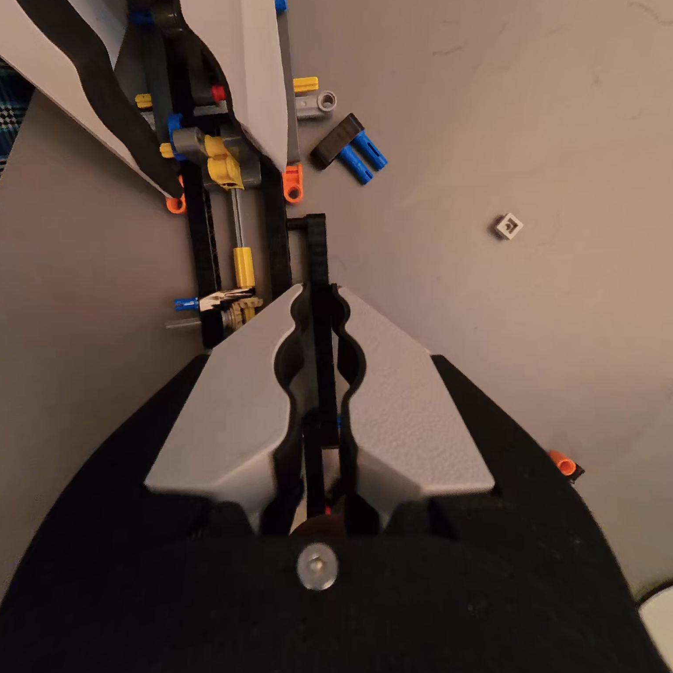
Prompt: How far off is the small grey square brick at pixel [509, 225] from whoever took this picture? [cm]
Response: 14.9 cm

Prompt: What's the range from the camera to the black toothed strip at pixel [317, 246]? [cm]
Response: 14.6 cm

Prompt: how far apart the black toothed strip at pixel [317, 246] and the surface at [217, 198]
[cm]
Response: 4.8 cm

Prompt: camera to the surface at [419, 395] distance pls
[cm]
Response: 8.4 cm

